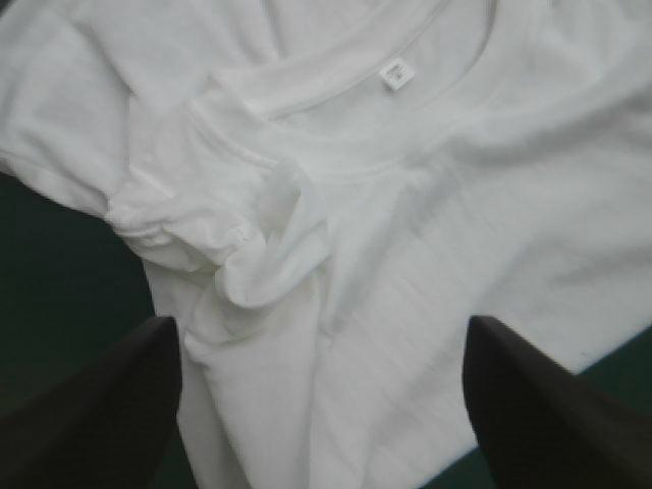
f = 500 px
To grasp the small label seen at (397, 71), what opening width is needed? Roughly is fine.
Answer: 15 mm.
